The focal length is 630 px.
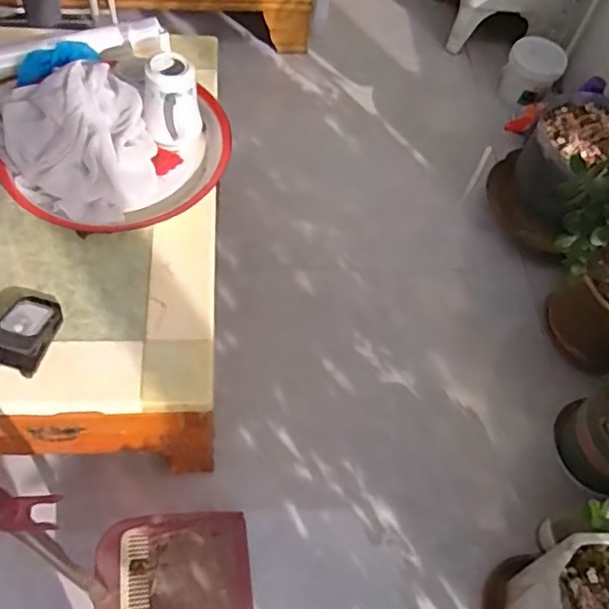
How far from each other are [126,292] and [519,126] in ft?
4.42

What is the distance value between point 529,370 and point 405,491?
46.8 centimetres

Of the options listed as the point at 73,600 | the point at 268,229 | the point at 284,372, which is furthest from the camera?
the point at 268,229

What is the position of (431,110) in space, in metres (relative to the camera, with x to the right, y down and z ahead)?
(0.410, -0.624, 2.041)

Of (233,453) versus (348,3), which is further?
(348,3)

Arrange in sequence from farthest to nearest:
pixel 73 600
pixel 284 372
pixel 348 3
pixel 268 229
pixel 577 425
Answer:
pixel 348 3, pixel 268 229, pixel 284 372, pixel 577 425, pixel 73 600

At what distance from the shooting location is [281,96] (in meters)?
1.89

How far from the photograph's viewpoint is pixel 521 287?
1.59 m

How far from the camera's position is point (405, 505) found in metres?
1.32

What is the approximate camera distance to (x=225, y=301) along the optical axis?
1.51 metres

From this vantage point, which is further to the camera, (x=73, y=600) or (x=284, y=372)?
(x=284, y=372)

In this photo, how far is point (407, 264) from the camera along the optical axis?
5.159 ft

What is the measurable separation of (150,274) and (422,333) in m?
0.77

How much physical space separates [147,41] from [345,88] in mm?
843

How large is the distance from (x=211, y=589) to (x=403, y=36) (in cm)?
167.1

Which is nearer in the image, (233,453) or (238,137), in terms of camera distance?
(233,453)

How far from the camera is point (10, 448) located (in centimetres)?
105.1

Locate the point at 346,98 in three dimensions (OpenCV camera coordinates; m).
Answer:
(0.128, -0.624, 1.917)

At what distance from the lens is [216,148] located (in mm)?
1125

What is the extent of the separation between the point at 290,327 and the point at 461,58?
1.14 metres

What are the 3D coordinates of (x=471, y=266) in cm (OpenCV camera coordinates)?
(41.3, -9.3, 156.8)

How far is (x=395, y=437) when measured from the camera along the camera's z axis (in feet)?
4.49

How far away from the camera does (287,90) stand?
189.6cm
